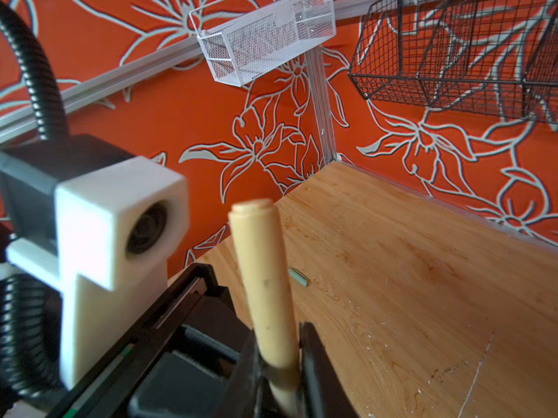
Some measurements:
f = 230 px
The distance between the lens and point column 199, row 308 is 12.0 cm.
Point column 306, row 160 has a depth from the camera of 79.8 cm.
Weighing point column 228, row 38 against point column 76, row 127 for camera distance, the nearer is point column 228, row 38.
The photo places point column 273, row 366 at a depth of 7.3 cm.
Point column 468, row 225 is at a depth of 48.2 cm.
The camera is separated from point column 13, row 75 by 38.4 cm.
Straight-line distance, point column 273, row 366 to point column 468, row 225: 56.9 cm.
